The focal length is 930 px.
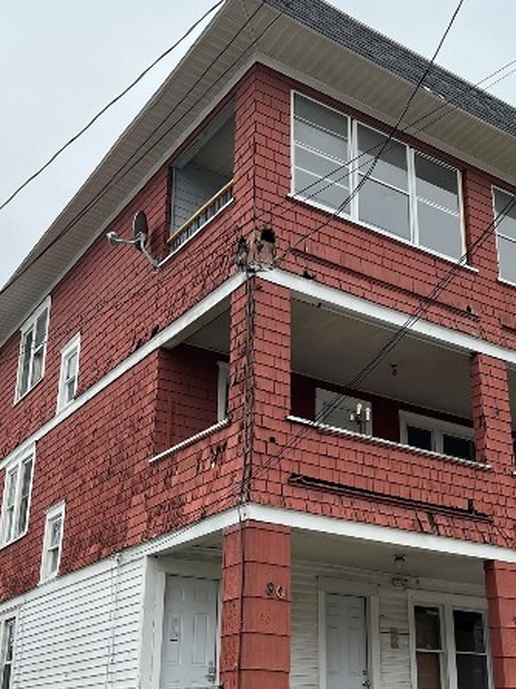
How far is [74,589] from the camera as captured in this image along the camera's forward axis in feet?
45.6

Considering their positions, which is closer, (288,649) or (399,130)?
(288,649)

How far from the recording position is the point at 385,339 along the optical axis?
13.1 metres

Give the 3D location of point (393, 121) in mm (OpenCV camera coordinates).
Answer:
(1985, -3251, 13851)

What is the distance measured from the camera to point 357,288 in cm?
1225

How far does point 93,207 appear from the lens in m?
16.0

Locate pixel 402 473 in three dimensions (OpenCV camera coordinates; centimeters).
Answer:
(183, 164, 1163)

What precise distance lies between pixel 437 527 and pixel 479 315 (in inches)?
137

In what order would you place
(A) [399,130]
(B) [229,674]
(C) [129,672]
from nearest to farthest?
(B) [229,674] < (C) [129,672] < (A) [399,130]

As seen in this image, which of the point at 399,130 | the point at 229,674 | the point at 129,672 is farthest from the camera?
the point at 399,130

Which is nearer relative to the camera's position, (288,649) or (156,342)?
(288,649)

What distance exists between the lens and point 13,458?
1841cm

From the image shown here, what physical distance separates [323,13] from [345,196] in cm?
267

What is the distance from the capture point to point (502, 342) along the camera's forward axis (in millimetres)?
13672

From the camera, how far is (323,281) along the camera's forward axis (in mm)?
11891

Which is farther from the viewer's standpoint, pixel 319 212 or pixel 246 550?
pixel 319 212

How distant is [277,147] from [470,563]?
21.2 feet

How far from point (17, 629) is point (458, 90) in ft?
38.3

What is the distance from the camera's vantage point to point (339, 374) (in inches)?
567

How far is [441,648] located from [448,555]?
3158 millimetres

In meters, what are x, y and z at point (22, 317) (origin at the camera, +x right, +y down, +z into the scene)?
(-4.94, -0.55, 19.78)

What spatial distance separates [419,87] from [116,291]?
226 inches

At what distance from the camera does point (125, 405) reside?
45.1 feet
